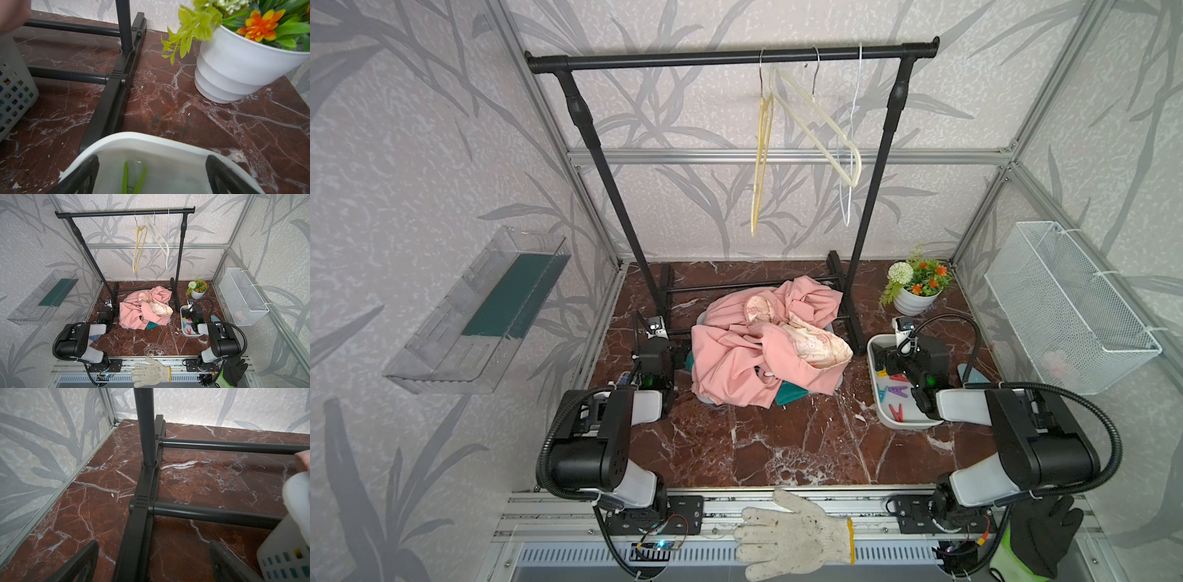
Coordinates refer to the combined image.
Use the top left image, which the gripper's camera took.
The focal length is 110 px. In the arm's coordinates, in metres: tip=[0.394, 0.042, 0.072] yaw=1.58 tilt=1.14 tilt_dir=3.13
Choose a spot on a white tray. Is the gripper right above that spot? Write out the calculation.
White tray: pixel (151, 139)
Spot straight below the gripper: (149, 169)
Error right in the image ~ -0.001 m
Error up in the image ~ 0.015 m
Image right, in the arm's axes = (cos(yaw), sin(yaw)) = (cos(1.58), sin(1.58)) = (-0.009, 1.000)
Image up, in the arm's axes = (-sin(yaw), cos(yaw)) = (-1.000, -0.009)
Move = error right * image right + error up * image up = -0.001 * (-0.009, 1.000) + 0.015 * (-1.000, -0.009) = (-0.015, -0.001) m
Target = tip + move = (0.394, 0.042) + (-0.015, -0.001) = (0.379, 0.041) m
Distance to move = sqrt((-0.015)**2 + (-0.001)**2) = 0.015 m
Lined up (within 0.02 m)? 0.015 < 0.02, so yes
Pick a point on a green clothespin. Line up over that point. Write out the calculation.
Green clothespin: pixel (125, 179)
Spot straight below the gripper: (149, 169)
Error right in the image ~ -0.028 m
Error up in the image ~ -0.011 m
Image right, in the arm's axes = (cos(yaw), sin(yaw)) = (cos(1.58), sin(1.58)) = (-0.009, 1.000)
Image up, in the arm's axes = (-sin(yaw), cos(yaw)) = (-1.000, -0.009)
Move = error right * image right + error up * image up = -0.028 * (-0.009, 1.000) + (-0.011) * (-1.000, -0.009) = (0.011, -0.028) m
Target = tip + move = (0.394, 0.042) + (0.011, -0.028) = (0.405, 0.014) m
Distance to move = sqrt(0.011**2 + (-0.028)**2) = 0.030 m
Lined up to begin with (within 0.02 m)? 0.030 >= 0.02, so no
